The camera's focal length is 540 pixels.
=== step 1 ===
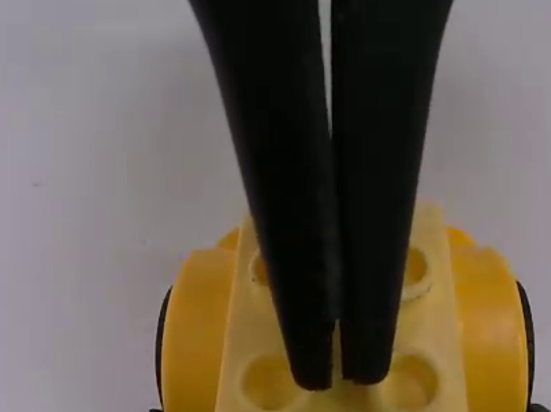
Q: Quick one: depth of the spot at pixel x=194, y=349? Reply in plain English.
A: From where the picture was taken, the spot at pixel x=194, y=349 is about 0.080 m away.
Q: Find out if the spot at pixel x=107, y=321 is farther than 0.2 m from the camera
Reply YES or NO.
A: NO.
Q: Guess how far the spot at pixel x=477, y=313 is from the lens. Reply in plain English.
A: From the look of it, the spot at pixel x=477, y=313 is 0.075 m from the camera.
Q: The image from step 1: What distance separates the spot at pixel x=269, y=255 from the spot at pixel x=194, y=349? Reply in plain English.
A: A straight line from the spot at pixel x=269, y=255 to the spot at pixel x=194, y=349 would be 0.033 m long.
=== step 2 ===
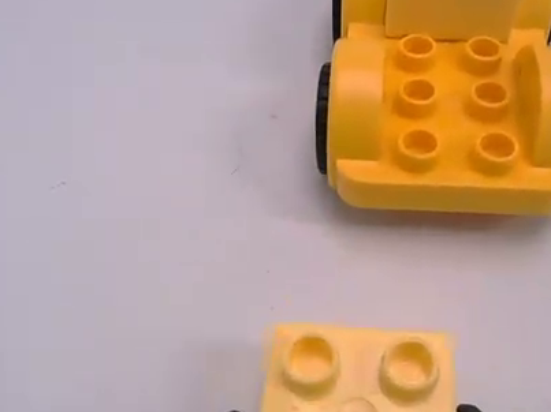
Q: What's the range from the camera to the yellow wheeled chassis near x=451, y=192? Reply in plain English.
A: From the viewpoint of this photo, the yellow wheeled chassis near x=451, y=192 is 0.110 m away.
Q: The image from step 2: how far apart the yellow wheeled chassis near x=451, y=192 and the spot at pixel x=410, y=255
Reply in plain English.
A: In the real scene, the yellow wheeled chassis near x=451, y=192 and the spot at pixel x=410, y=255 are separated by 0.019 m, point to point.
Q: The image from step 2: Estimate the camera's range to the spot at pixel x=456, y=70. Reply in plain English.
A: Along the camera's viewing axis, the spot at pixel x=456, y=70 is 0.125 m out.
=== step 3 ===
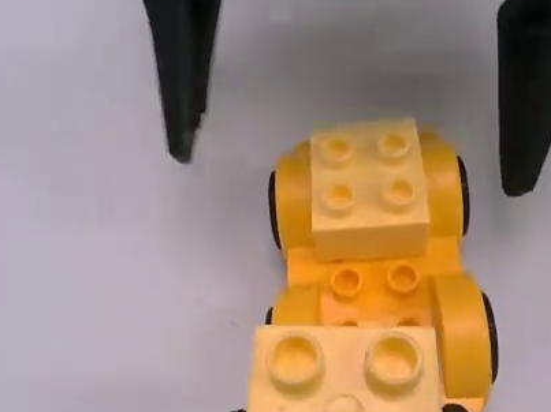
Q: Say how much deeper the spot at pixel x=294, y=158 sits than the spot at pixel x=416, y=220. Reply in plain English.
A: The front-to-back separation from the spot at pixel x=416, y=220 back to the spot at pixel x=294, y=158 is 0.028 m.
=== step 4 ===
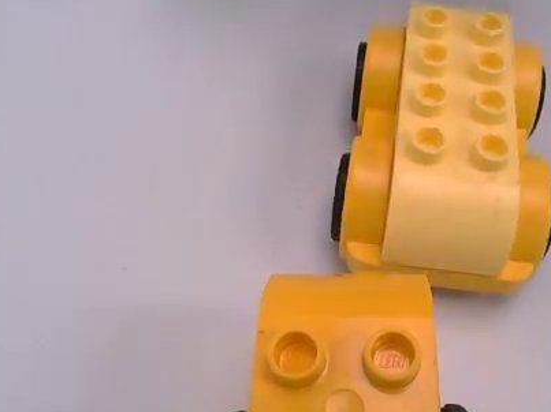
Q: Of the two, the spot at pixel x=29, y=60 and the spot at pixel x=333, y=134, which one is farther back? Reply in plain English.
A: Of the pair the spot at pixel x=29, y=60 and the spot at pixel x=333, y=134, the one farther out is the spot at pixel x=29, y=60.
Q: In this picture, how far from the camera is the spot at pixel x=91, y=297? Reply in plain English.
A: The depth of the spot at pixel x=91, y=297 is 0.162 m.
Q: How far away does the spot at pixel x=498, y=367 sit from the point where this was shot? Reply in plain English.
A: The spot at pixel x=498, y=367 is at a depth of 0.140 m.
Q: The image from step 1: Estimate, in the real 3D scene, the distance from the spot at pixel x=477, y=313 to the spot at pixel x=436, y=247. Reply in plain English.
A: Measured in 3D, the distance from the spot at pixel x=477, y=313 to the spot at pixel x=436, y=247 is 0.012 m.
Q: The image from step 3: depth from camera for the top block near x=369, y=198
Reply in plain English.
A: The distance between the camera and the top block near x=369, y=198 comes out to 0.146 m.
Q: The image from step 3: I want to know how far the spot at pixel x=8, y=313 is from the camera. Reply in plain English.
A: The z-distance from the camera to the spot at pixel x=8, y=313 is 0.195 m.
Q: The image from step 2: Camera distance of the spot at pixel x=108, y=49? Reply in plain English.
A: From the look of it, the spot at pixel x=108, y=49 is 0.179 m from the camera.
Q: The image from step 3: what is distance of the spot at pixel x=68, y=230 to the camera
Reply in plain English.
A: Measured from the camera, the spot at pixel x=68, y=230 is 0.210 m away.
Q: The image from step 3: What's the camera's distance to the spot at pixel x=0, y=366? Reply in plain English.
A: The spot at pixel x=0, y=366 has a depth from the camera of 0.184 m.
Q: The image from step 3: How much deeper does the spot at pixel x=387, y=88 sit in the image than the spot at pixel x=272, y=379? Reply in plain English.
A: Measured from the camera, the spot at pixel x=387, y=88 sits behind the spot at pixel x=272, y=379 by 0.132 m.
